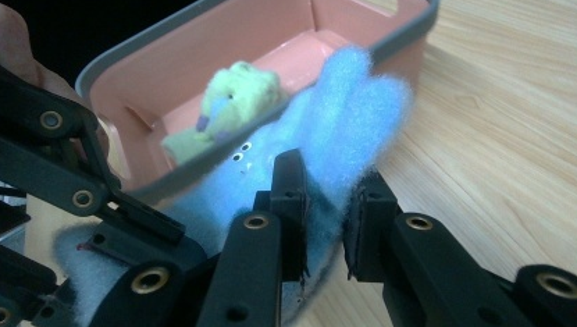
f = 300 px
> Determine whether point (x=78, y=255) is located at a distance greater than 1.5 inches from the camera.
Yes
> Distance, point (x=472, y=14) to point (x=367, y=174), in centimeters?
33.2
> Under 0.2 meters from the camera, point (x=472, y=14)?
No
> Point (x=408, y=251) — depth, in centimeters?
6.3
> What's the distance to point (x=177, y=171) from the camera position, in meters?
0.171
